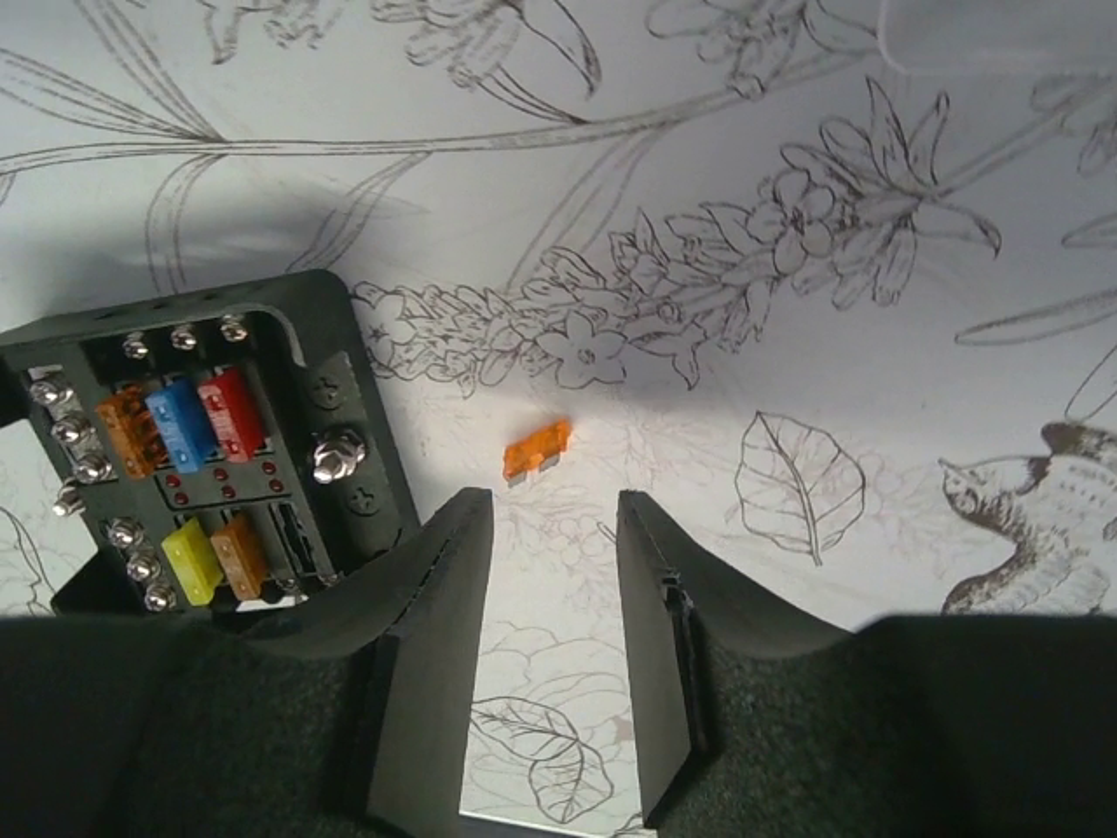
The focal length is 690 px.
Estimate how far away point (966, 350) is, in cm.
16.3
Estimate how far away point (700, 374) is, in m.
0.170
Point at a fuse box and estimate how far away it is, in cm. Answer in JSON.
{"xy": [212, 423], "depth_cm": 15.3}
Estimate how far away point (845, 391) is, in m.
0.169
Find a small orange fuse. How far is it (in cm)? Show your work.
Position in the image: (536, 453)
Edges: (505, 466), (569, 436)
Apparent span = √((569 − 505)² + (466 − 436)²) = 71 px
Physical span ≈ 1.9 cm
Depth = focal length × physical span / apparent span = 690 × 1.9 / 71 = 18.5 cm
